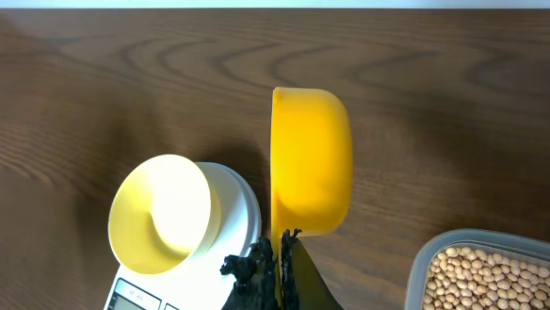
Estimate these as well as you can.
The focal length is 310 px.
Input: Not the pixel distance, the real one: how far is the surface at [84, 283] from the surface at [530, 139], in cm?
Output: Roughly 53.6 centimeters.
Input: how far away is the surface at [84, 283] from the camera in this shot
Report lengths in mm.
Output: Estimated at 385 millimeters.
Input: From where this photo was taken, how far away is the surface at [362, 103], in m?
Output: 0.367 meters from the camera.
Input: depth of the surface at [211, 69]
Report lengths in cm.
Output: Its depth is about 45.4 centimeters.
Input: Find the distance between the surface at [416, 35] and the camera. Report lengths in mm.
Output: About 379 millimeters from the camera.
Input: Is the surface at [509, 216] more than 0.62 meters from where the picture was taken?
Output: No
